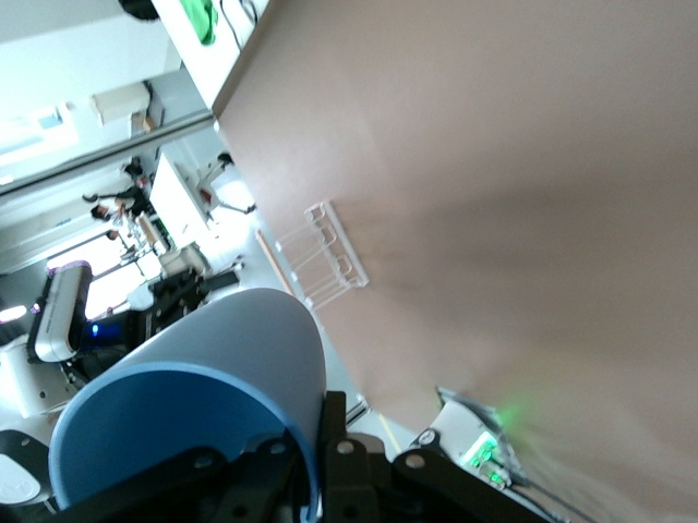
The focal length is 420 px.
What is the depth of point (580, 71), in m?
0.423
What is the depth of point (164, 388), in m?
0.162
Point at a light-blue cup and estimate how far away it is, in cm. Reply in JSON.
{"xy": [229, 376], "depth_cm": 10.9}
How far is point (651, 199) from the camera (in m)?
0.431
